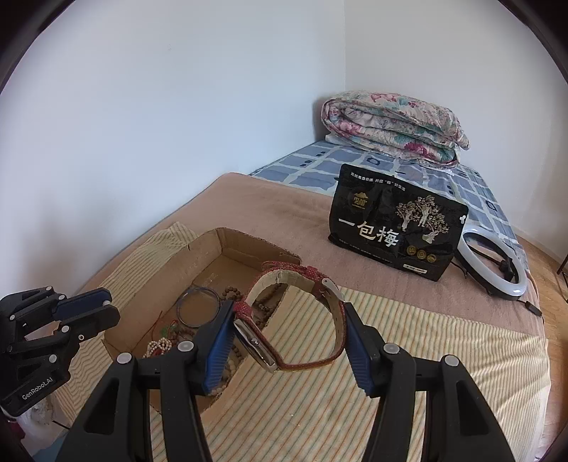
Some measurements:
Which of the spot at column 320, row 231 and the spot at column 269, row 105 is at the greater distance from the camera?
The spot at column 269, row 105

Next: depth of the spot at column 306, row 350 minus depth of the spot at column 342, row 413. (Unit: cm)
About 6.6cm

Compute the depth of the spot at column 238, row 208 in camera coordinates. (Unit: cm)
About 51.7cm

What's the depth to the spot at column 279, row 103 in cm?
About 72.5cm

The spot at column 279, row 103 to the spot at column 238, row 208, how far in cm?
About 51.9cm

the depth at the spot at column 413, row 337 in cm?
About 25.5cm

